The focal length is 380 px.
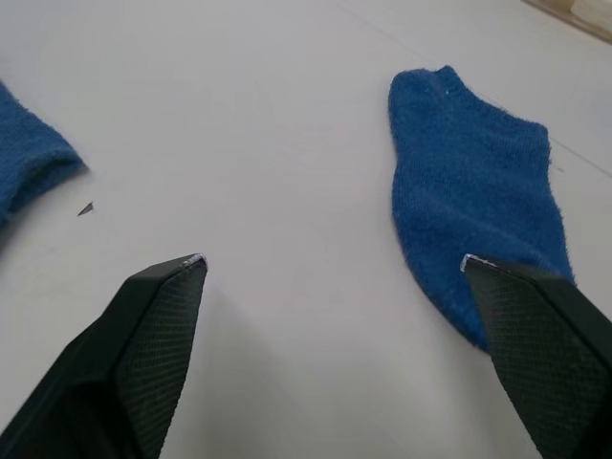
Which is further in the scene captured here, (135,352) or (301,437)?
(301,437)

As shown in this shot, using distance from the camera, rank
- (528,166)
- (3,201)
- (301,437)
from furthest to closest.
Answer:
(528,166), (3,201), (301,437)

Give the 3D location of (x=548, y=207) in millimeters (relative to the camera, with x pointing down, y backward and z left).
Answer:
(-10, -162, -107)

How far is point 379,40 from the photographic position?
0.814ft

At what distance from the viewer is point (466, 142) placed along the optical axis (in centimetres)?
18.4

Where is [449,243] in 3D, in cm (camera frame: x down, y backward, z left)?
(0.5, -14.5, -5.6)

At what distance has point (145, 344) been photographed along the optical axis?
6.4 cm

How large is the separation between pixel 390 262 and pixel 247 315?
0.06 m

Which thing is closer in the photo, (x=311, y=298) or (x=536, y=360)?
(x=536, y=360)

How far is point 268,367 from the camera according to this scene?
0.11 meters

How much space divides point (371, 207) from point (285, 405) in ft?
0.28

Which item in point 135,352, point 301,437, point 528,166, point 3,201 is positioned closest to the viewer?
point 135,352

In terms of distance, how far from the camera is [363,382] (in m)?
0.11

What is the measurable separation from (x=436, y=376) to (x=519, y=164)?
0.386 feet

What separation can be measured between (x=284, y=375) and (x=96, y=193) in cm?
9.9

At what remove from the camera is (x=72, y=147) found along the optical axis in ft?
0.47

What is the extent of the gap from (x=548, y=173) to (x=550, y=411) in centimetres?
14.5

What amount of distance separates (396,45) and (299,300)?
0.20m

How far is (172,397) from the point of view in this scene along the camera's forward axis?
0.249ft

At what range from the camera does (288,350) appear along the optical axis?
0.376 feet

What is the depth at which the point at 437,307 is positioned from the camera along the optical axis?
0.13 m

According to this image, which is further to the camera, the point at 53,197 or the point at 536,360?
the point at 53,197

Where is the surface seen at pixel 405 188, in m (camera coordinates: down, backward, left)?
(-0.018, -0.160, -0.043)
